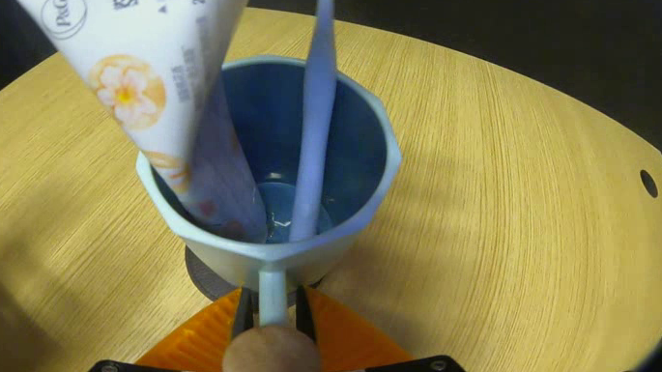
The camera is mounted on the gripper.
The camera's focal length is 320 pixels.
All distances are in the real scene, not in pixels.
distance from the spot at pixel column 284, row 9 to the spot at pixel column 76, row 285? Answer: 44.7 centimeters
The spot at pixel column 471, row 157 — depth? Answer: 23.2 centimeters
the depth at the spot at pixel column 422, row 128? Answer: 24.3 centimeters
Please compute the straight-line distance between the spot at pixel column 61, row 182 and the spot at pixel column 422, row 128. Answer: 30.0 centimeters
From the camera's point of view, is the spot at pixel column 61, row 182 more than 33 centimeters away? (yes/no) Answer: no
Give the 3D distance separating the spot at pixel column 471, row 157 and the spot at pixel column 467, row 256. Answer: 9.3 centimeters
